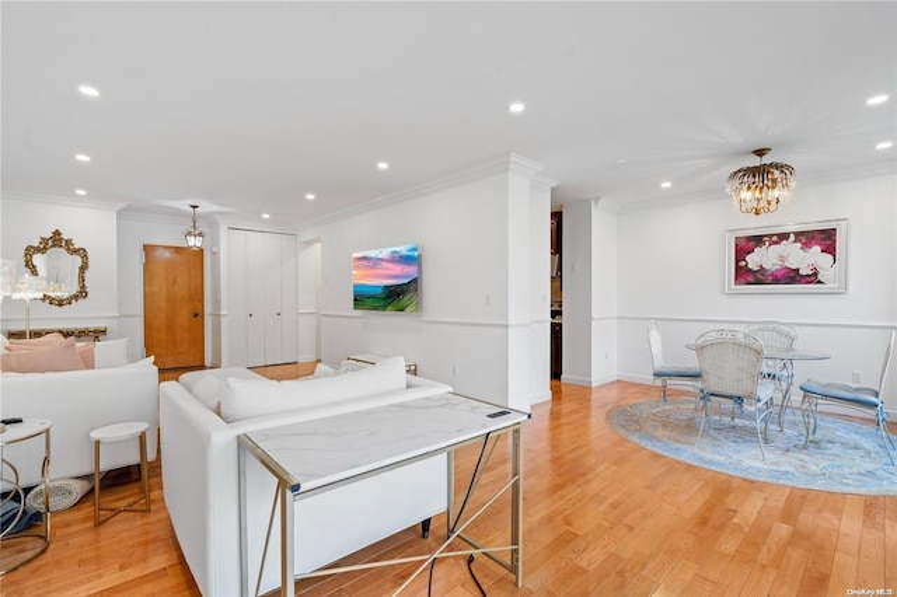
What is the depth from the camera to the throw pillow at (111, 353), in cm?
346.7
